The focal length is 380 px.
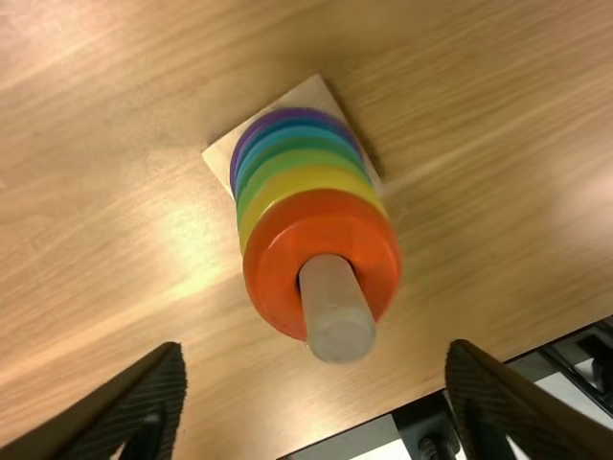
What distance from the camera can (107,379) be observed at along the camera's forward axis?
288mm

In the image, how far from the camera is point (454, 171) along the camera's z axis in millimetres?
259

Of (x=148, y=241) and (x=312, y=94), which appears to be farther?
(x=148, y=241)

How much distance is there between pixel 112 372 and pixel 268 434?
13.8 centimetres

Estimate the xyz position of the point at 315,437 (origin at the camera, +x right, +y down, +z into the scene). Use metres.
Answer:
(0.005, 0.183, 0.325)

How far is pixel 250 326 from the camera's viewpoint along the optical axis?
28.4 cm

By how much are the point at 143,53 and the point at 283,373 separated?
0.810 feet

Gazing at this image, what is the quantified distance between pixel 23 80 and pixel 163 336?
0.619 feet

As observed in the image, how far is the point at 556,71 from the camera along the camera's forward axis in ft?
0.797

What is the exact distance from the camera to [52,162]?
23.4 centimetres

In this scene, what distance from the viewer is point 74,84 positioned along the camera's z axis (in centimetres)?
22.1

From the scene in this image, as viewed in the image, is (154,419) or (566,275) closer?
(154,419)

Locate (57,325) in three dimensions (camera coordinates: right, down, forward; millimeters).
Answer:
(-183, 71, 270)

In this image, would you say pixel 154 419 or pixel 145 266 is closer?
pixel 154 419

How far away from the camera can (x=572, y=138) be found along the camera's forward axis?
0.259 metres

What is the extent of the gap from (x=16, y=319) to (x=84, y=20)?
0.684 ft

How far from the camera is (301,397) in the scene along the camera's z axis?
1.016ft

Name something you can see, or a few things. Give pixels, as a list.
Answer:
- pale grey cylindrical peg (326, 292)
- yellow ring (320, 178)
- glossy orange ring (278, 241)
